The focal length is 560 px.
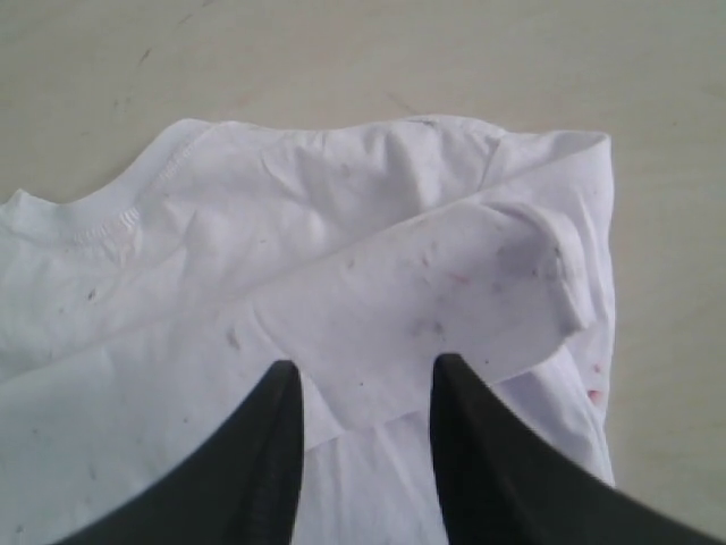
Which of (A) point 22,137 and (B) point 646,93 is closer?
(B) point 646,93

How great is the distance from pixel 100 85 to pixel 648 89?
0.966 ft

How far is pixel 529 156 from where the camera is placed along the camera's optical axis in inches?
7.53

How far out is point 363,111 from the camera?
0.788 ft

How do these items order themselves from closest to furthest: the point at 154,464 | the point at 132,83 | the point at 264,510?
the point at 264,510
the point at 154,464
the point at 132,83

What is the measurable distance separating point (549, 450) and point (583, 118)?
0.145m

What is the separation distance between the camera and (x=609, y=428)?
17.8 cm

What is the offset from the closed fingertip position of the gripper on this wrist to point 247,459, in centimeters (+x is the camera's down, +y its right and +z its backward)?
(-0.4, -1.8, 4.1)

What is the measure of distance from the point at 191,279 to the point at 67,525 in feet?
0.384

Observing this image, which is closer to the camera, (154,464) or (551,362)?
(551,362)

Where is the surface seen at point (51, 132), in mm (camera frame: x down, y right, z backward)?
(-73, -194, -354)

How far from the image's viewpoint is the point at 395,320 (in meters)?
0.199

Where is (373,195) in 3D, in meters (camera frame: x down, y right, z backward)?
(-0.021, 0.005, -0.223)

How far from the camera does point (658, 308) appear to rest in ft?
0.579

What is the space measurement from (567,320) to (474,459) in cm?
10.1

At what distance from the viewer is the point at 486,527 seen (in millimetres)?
76

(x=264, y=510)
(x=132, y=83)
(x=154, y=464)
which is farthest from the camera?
(x=132, y=83)

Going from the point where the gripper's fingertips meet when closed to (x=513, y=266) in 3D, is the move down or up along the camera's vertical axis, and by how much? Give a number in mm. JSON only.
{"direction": "up", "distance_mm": 28}

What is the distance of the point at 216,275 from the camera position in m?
0.261

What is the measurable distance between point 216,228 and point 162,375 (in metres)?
0.075

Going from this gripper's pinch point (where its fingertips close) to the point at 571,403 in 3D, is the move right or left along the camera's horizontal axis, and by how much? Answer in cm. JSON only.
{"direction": "right", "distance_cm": 6.4}

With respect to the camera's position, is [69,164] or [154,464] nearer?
[154,464]

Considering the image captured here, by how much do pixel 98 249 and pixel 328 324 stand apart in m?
0.174

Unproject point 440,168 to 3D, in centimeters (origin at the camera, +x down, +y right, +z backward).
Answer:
(-3.0, 2.9, -20.6)

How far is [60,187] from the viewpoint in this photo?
0.340m

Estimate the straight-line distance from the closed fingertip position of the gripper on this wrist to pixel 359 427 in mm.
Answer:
90

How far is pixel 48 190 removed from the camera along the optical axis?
34.6cm
